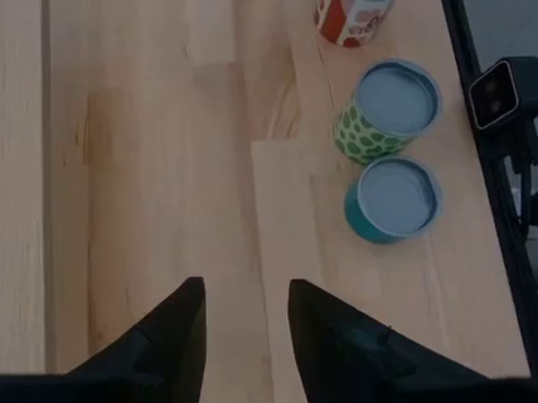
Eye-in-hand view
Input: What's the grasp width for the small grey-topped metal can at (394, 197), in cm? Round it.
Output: approximately 6 centimeters
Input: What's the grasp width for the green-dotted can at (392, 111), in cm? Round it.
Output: approximately 6 centimeters
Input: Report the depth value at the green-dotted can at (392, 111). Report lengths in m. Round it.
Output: approximately 0.30 meters
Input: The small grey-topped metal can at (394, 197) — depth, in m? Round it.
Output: approximately 0.31 meters
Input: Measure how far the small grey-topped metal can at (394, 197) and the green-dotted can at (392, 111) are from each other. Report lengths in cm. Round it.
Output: approximately 6 centimeters
